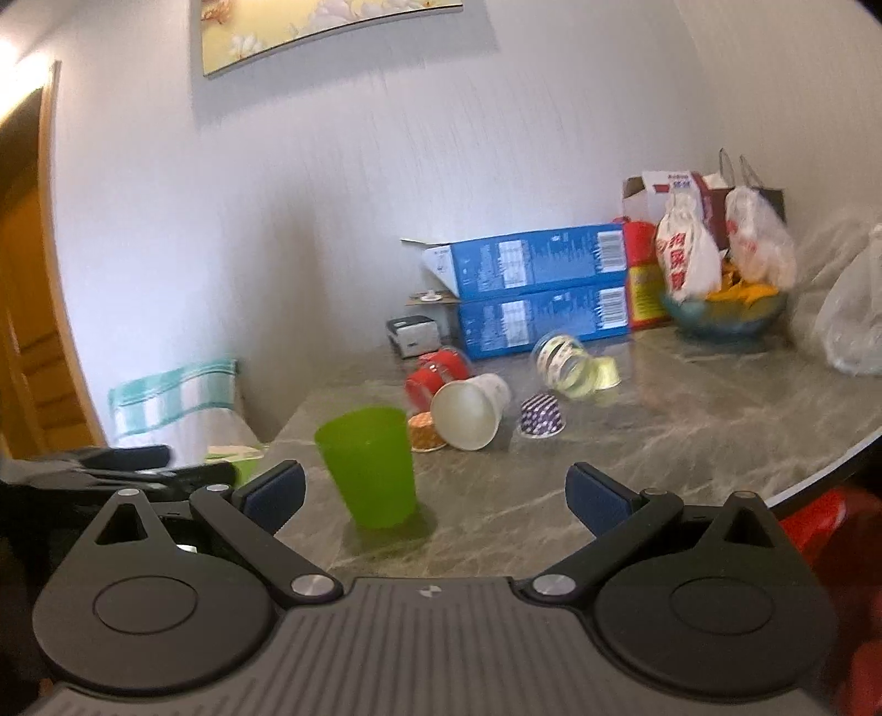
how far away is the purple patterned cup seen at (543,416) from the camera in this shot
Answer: approx. 39.9 centimetres
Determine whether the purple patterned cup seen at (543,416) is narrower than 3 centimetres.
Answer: no
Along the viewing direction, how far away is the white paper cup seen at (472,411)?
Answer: approx. 39.8 centimetres
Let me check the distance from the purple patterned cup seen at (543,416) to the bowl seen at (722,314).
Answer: approx. 35.3 centimetres
